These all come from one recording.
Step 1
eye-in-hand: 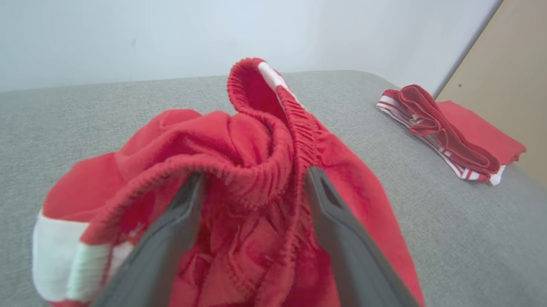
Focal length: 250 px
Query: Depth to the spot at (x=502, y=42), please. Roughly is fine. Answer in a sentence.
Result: Along the camera's viewing axis, the spot at (x=502, y=42) is 982mm out.
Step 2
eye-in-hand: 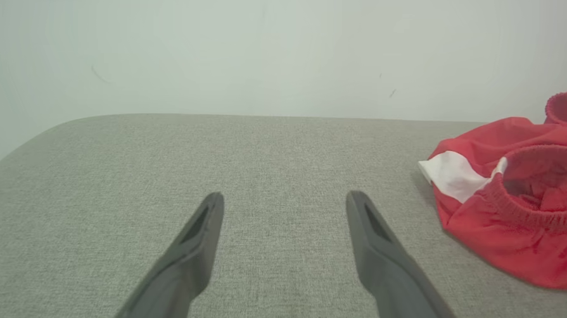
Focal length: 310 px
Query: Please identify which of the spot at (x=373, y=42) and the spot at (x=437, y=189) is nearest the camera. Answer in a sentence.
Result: Looking at the spot at (x=373, y=42) and the spot at (x=437, y=189), the camera sits closer to the spot at (x=437, y=189).
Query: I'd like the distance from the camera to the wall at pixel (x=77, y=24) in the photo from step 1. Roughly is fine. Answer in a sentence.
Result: The wall at pixel (x=77, y=24) in the photo from step 1 sits 350mm from the camera.
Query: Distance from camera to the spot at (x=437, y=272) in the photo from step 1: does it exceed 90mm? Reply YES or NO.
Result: YES
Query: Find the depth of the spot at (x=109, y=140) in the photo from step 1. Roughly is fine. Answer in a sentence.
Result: The camera depth at the spot at (x=109, y=140) in the photo from step 1 is 198mm.
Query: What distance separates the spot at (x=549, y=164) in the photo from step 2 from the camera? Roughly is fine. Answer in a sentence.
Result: Seen from the camera, the spot at (x=549, y=164) in the photo from step 2 lies at a depth of 231mm.
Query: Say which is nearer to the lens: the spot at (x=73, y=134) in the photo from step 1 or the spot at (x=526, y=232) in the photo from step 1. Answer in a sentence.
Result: Depth-wise, of the spot at (x=73, y=134) in the photo from step 1 and the spot at (x=526, y=232) in the photo from step 1, the nearer is the spot at (x=73, y=134) in the photo from step 1.
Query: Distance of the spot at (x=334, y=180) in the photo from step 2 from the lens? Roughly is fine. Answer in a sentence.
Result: Relative to the camera, the spot at (x=334, y=180) in the photo from step 2 sits at a depth of 298mm.
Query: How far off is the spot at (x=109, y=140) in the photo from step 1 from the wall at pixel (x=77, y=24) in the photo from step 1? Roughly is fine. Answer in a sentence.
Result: Taking depth into account, the wall at pixel (x=77, y=24) in the photo from step 1 and the spot at (x=109, y=140) in the photo from step 1 are 286mm apart.
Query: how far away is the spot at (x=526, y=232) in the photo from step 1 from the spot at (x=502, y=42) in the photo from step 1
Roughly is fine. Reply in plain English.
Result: Straight-line distance, the spot at (x=502, y=42) in the photo from step 1 to the spot at (x=526, y=232) in the photo from step 1: 1054mm.
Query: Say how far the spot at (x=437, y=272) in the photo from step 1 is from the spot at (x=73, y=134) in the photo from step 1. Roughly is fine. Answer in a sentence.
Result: The estimated distance from the spot at (x=73, y=134) in the photo from step 1 to the spot at (x=437, y=272) in the photo from step 1 is 322mm.
